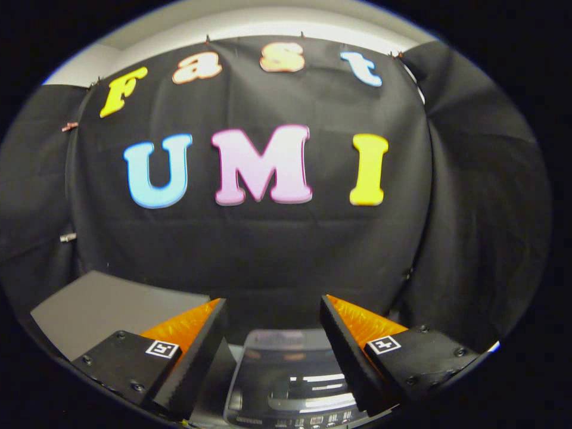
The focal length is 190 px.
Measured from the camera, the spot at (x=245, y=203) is 645 millimeters away.
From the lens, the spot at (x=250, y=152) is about 602 millimeters away.
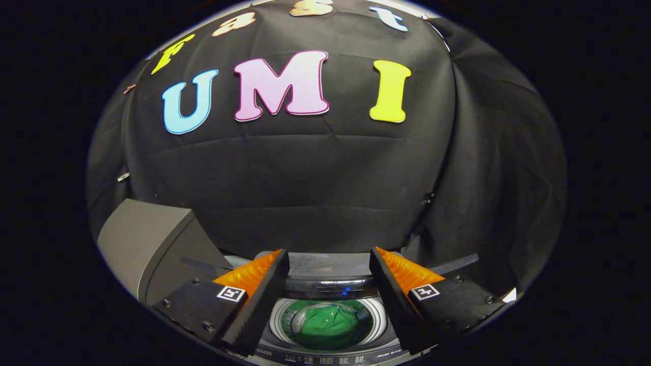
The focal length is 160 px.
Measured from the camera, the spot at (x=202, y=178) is 621 millimeters away.
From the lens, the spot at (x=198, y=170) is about 599 millimeters away.
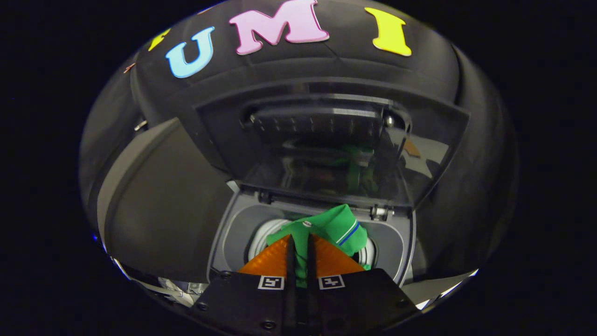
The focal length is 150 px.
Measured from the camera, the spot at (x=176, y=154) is 197 millimeters away.
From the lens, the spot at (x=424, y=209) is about 217 millimeters away.
